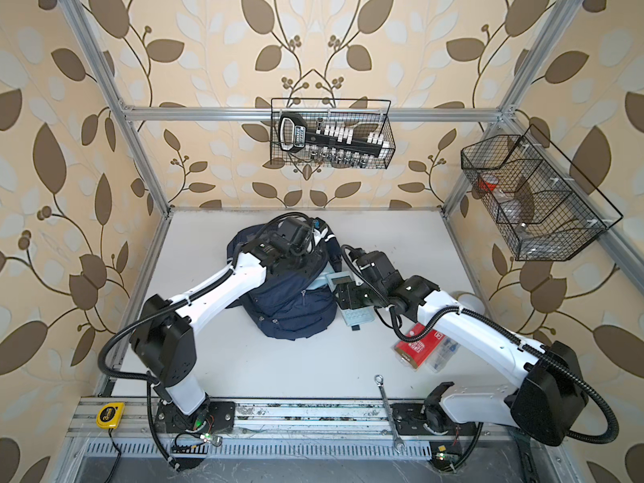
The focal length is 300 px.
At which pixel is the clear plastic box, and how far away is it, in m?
(441, 356), 0.844 m
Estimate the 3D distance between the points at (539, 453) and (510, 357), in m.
0.519
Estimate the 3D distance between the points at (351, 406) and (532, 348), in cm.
48.7
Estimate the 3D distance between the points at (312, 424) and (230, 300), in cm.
45.4
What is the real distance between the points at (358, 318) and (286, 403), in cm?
29.4
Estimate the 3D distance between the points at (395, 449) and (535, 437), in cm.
35.5
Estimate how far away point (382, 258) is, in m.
0.626
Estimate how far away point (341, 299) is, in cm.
74.0
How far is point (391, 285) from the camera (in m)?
0.623
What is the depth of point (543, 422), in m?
0.417
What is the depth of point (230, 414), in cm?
75.3
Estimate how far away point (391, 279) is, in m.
0.625
